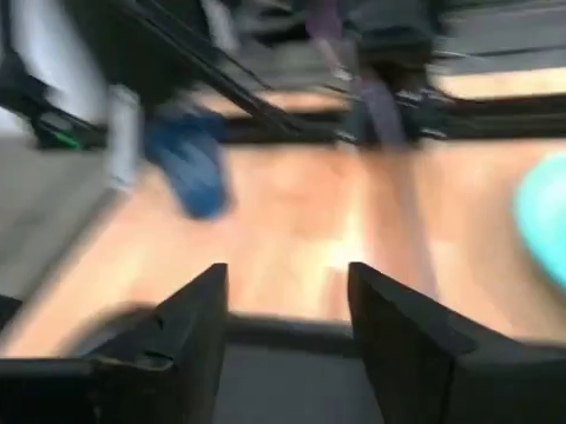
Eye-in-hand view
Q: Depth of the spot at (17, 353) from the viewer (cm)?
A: 35.5 centimetres
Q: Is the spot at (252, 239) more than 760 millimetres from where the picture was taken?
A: no
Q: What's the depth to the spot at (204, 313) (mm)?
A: 72 millimetres
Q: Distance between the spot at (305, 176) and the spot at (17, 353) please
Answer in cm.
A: 37.4 centimetres
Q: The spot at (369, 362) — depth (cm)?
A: 9.2 centimetres
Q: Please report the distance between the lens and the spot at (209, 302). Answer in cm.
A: 7.7 centimetres
